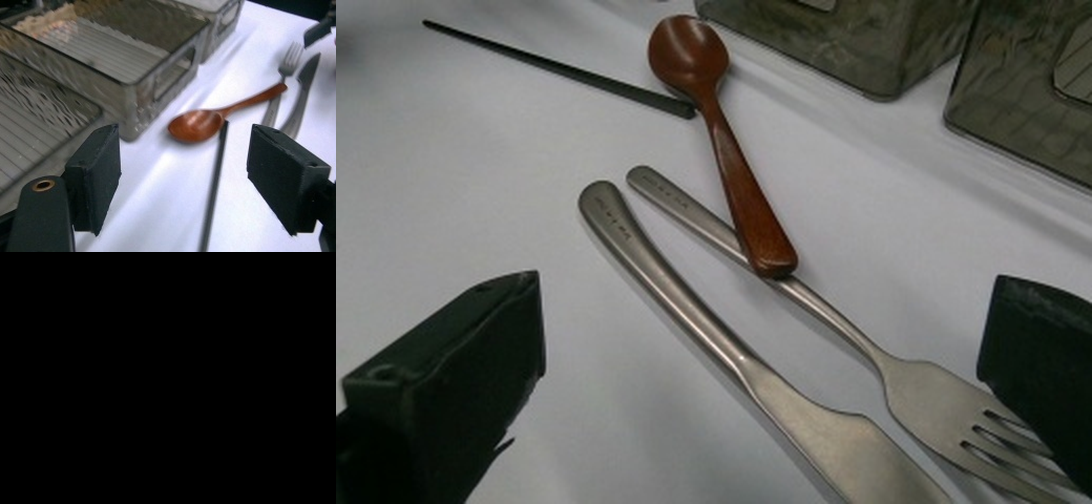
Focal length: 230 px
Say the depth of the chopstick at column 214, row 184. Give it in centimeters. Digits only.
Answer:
21.5
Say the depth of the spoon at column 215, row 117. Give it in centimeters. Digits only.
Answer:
24.9
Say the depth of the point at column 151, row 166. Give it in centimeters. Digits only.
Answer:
22.2
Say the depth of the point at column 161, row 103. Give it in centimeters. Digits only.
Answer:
24.9
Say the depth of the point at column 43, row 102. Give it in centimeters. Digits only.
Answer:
20.7
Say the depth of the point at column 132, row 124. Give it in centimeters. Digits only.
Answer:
21.6
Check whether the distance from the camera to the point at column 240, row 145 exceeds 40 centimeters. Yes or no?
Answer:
no
